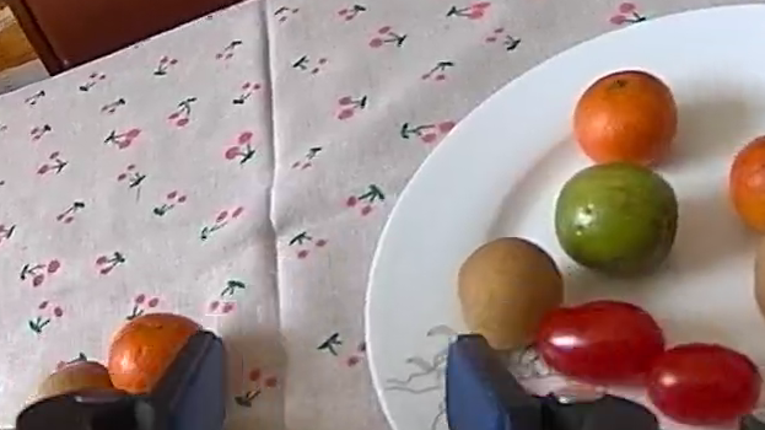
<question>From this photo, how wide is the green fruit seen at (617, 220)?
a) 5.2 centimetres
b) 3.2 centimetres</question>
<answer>b) 3.2 centimetres</answer>
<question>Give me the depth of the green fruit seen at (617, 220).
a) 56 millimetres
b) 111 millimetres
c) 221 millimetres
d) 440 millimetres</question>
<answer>c) 221 millimetres</answer>
